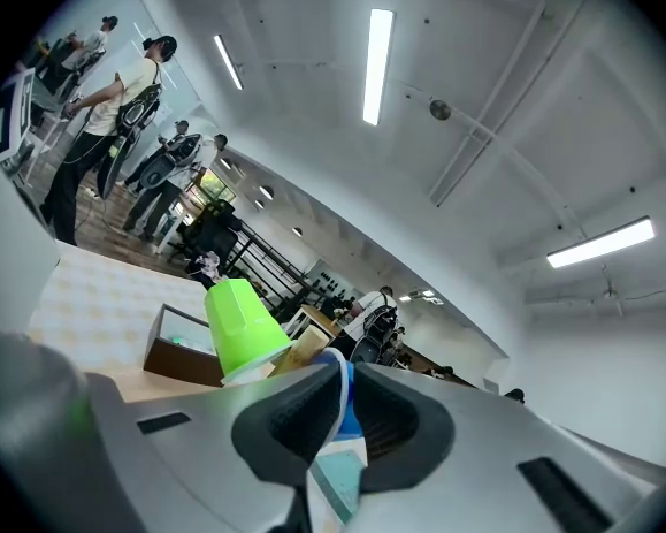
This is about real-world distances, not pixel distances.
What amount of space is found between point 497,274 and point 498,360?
5.879ft

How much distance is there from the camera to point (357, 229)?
2968mm

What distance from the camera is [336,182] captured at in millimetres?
3147

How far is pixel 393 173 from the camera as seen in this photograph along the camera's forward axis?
302.5 centimetres

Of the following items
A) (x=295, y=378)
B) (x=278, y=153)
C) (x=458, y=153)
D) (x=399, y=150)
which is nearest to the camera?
(x=295, y=378)

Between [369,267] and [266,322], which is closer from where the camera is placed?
[266,322]

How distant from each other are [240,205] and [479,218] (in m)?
6.72

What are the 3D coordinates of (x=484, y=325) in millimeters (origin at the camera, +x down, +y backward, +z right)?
(1013, -2339, 2682)

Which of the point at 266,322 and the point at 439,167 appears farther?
the point at 439,167

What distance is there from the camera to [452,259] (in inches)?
104.05

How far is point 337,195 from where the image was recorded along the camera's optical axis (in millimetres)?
3098

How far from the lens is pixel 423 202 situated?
2.88 meters

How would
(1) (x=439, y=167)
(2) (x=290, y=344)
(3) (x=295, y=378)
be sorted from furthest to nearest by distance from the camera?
(1) (x=439, y=167) > (2) (x=290, y=344) > (3) (x=295, y=378)

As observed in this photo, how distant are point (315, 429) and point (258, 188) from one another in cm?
640.7

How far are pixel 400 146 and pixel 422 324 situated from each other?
4.79 metres

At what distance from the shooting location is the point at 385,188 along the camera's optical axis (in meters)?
3.00

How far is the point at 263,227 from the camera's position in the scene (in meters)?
5.49

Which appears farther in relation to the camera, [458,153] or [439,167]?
[439,167]

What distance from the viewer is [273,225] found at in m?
5.48

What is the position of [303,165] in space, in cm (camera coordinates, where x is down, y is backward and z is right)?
(-207.2, -331.9, -63.1)

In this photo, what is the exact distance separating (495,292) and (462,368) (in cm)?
209.6

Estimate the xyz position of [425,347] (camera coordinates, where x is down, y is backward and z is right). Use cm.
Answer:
(246.6, -460.0, 281.1)

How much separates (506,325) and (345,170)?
4.29 meters
